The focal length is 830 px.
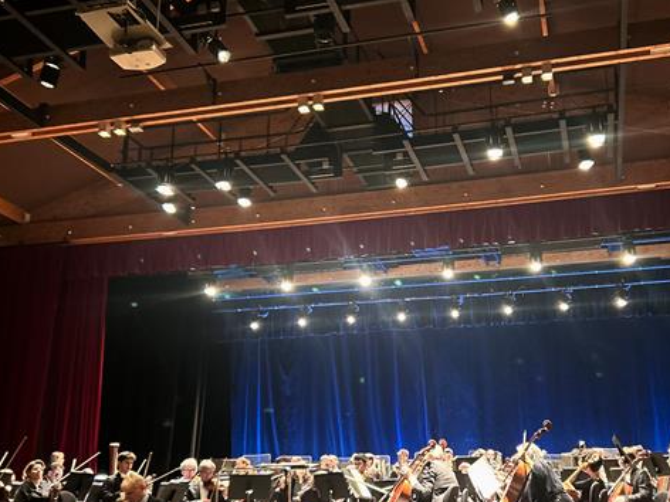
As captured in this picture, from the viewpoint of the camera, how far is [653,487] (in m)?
8.07

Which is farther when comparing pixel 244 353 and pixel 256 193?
pixel 244 353

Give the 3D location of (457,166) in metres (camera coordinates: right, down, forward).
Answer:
(1.66, -1.14, 11.23)

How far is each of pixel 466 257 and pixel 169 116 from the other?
226 inches

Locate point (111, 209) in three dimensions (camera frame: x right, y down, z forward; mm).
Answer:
(-3368, -624, 12853)

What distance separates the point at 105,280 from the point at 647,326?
9.01 meters

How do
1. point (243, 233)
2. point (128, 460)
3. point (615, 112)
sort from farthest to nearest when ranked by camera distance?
point (243, 233)
point (128, 460)
point (615, 112)

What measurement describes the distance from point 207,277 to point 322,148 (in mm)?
5135

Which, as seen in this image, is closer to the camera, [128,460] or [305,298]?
[128,460]

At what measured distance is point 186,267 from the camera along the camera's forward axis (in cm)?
1239

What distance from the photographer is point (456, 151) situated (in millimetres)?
9817

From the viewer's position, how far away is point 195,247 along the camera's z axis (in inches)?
489

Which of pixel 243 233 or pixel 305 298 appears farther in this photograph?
pixel 305 298

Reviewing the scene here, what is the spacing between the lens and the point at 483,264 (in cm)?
1284

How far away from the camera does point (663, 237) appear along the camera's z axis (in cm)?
1179

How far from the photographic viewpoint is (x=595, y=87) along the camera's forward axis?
33.8 feet

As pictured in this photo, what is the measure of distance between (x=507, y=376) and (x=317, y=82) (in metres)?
8.46

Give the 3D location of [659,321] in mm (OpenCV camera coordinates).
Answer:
(5578, 1206, 14011)

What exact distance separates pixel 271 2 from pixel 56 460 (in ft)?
21.3

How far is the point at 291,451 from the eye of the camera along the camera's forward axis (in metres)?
15.6

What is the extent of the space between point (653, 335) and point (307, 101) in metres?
8.71

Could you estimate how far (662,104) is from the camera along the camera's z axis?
10531 mm

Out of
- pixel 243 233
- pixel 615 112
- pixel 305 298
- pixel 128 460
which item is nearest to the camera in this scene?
pixel 615 112
